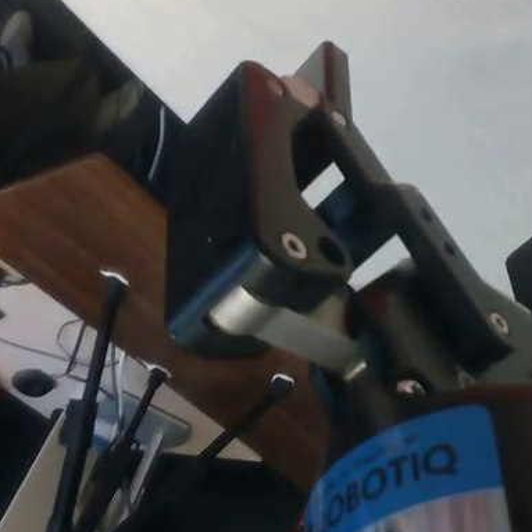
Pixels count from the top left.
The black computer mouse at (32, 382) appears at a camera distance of 162.2 cm.
